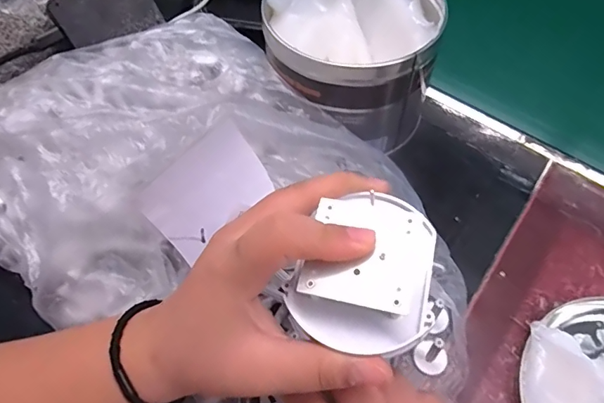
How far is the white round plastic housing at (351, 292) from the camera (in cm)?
19.3
